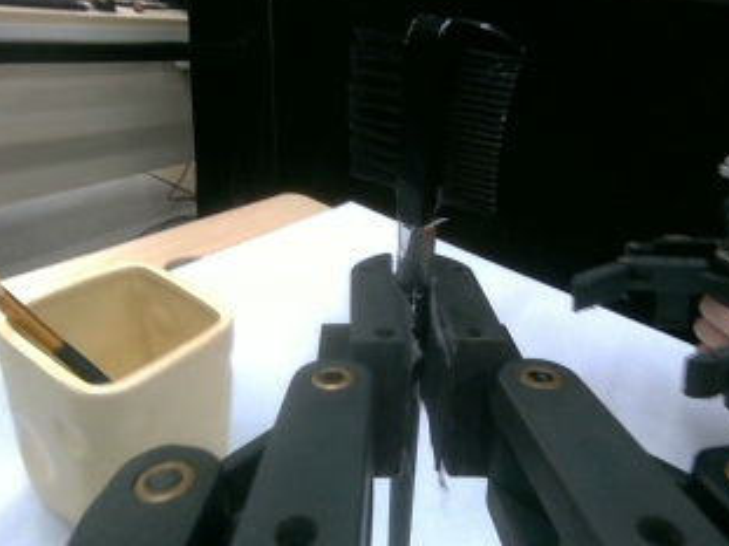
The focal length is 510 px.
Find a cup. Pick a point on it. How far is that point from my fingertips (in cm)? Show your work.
Where the fingertips would meet: pixel (402, 298), depth ≈ 11.4 cm
Cup: pixel (137, 317), depth ≈ 28.5 cm
Forward = object depth − fingertip depth = 28.5 − 11.4 = 17.1 cm
Right of the fingertips ≈ -13.5 cm
Down from the fingertips ≈ 2.2 cm
Straight-line distance = √(forward² + right² + down²) = √(17.1² + (-13.5)² + 2.2²) = 21.9 cm
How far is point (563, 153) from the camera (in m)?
1.092
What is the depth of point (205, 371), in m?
0.237
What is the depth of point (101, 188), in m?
1.834
